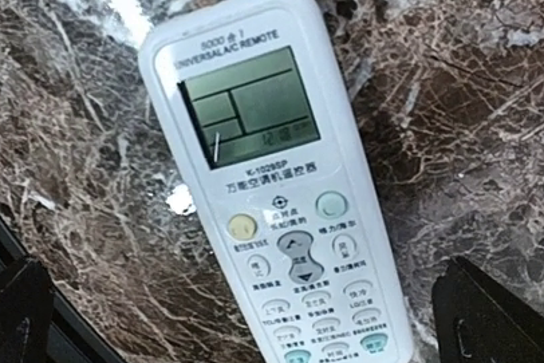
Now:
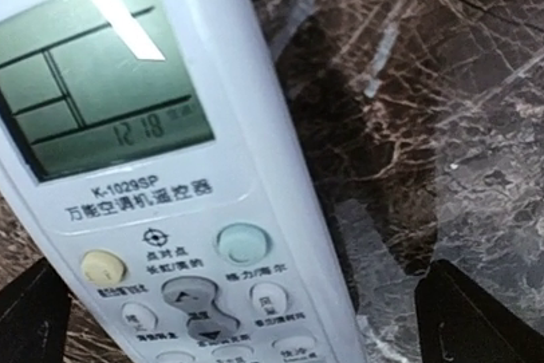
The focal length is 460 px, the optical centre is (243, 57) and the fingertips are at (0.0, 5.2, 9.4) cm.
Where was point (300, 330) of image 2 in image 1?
[362, 276]
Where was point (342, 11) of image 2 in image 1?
[386, 76]
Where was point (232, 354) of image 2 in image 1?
[316, 296]
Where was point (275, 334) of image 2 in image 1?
[346, 280]
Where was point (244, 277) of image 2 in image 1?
[330, 231]
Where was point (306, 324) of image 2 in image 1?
[366, 271]
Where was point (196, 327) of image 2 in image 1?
[296, 270]
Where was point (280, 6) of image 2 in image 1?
[352, 73]
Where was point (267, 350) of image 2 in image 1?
[339, 296]
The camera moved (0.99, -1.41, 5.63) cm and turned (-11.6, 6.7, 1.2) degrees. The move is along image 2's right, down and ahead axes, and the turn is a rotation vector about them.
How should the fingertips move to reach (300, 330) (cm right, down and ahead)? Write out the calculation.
In image 1: (362, 276)
Lens distortion: large, but it mostly cancels out here
Corrected for the turn = (362, 276) rotated by (11.6, -6.7, -1.2) degrees = (303, 165)
Parallax in y = 165 - 330 = -165 px
Pixels from centre = 165 - 57 = 108 px
Depth = (focal length * move down - pixels from centre * move ahead) / parallax = (460 * (-1.41) - 108 * 5.63) / (-165) = (-648.6 - 608.04) / (-165) = -1256.64 / (-165) = 7.6 cm
Right of the camera ≈ 1.1 cm
Down from the camera ≈ 5.2 cm
From the fingertips = (right, down, depth) - fingertips = (1.1, 5.2, 7.6) - (0.0, 5.2, 9.4) = (1.1, 0.0, -1.8) cm
Would closing now pinch that exact spot? yes
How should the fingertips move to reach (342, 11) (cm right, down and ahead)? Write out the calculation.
In image 1: (386, 76)
Lens distortion: small
Corrected for the turn = (386, 76) rotated by (11.6, -6.7, -1.2) degrees = (329, -19)
Parallax in y = -19 - 11 = -30 px
Pixels from centre = -19 - 57 = -76 px
Depth = (focal length * move down - pixels from centre * move ahead) / parallax = (460 * (-1.41) - (-76) * 5.63) / (-30) = (-648.6 - (-427.88)) / (-30) = -220.72 / (-30) = 7.4 cm
Right of the camera = (x - centre x) * depth / focal length = (342 - 243) * 7.4 / 460 = 1.6 cm
Down from the camera = (y - centre y) * depth / focal length = (11 - 57) * 7.4 / 460 = -0.7 cm
From the fingertips = (right, down, depth) - fingertips = (1.6, -0.7, 7.4) - (0.0, 5.2, 9.4) = (1.6, -5.9, -2.0) cm
Would closing now pinch that exact spot? no
